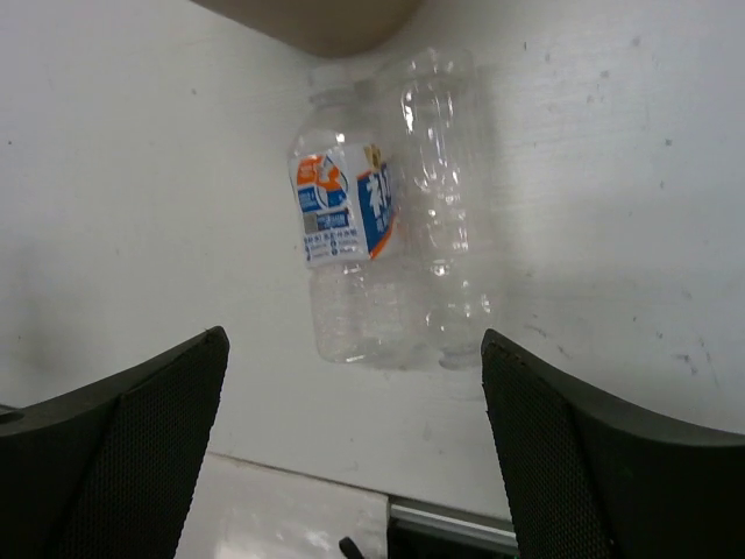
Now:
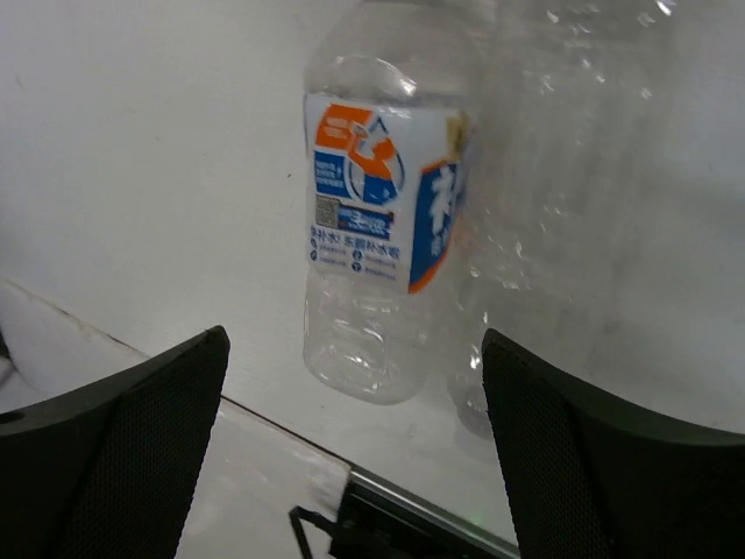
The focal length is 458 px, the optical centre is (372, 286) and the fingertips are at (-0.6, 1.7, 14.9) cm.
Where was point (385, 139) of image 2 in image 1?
[332, 166]
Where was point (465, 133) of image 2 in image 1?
[378, 158]
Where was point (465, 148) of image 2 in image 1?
[383, 169]
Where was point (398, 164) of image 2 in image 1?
[343, 178]
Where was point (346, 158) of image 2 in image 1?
[315, 186]
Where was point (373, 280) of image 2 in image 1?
[346, 256]
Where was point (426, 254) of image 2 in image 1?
[374, 230]
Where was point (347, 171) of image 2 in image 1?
[317, 193]
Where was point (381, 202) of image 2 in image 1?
[339, 203]
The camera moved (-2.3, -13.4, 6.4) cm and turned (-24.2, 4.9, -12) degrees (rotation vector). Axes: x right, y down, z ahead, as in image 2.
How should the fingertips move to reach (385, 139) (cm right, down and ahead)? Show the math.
Same point in image 1: (332, 166)
Lens distortion: small
Without the rotation = (332, 166) rotated by (24.2, -4.9, 12) degrees = (334, -98)
Parallax in y = -98 - 139 = -237 px
Pixels from centre = -98 - 286 = -384 px
Depth = (focal length * move down - pixels from centre * move ahead) / parallax = (458 * (-13.4) - (-384) * 6.4) / (-237) = (-6137.2 - (-2457.6)) / (-237) = -3679.6 / (-237) = 15.5 cm
Right of the camera = (x - centre x) * depth / focal length = (385 - 372) * 15.5 / 458 = 0.4 cm
Down from the camera = (y - centre y) * depth / focal length = (139 - 286) * 15.5 / 458 = -5.0 cm
Offset = (right, down, depth) - fingertips = (0.4, -5.0, 15.5) - (-0.6, 1.7, 14.9) = (1.0, -6.7, 0.6) cm
Between the fingers? no
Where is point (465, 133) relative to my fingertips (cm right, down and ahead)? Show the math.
Same point in image 1: (378, 158)
Lens distortion: small
Without the rotation = (378, 158) rotated by (24.2, -4.9, 12) degrees = (392, -93)
Parallax in y = -93 - 133 = -226 px
Pixels from centre = -93 - 286 = -379 px
Depth = (focal length * move down - pixels from centre * move ahead) / parallax = (458 * (-13.4) - (-379) * 6.4) / (-226) = (-6137.2 - (-2425.6)) / (-226) = -3711.6 / (-226) = 16.4 cm
Right of the camera = (x - centre x) * depth / focal length = (465 - 372) * 16.4 / 458 = 3.3 cm
Down from the camera = (y - centre y) * depth / focal length = (133 - 286) * 16.4 / 458 = -5.5 cm
Offset = (right, down, depth) - fingertips = (3.3, -5.5, 16.4) - (-0.6, 1.7, 14.9) = (3.9, -7.2, 1.5) cm
Between the fingers? no
